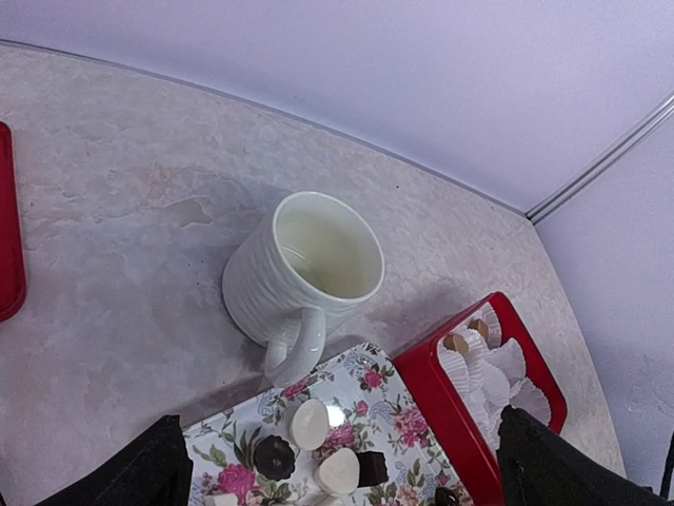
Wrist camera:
Prompt: With a close-up lens at one fixed working distance, which of the white mug or the dark sweet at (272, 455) would take less scanning to image completely? Answer in JSON.
Response: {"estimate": "the dark sweet"}

Prompt: If a depth image from this camera shows near things brighter, would the dark sweet appear brighter than the white mug? Answer in JSON.
Response: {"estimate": "yes"}

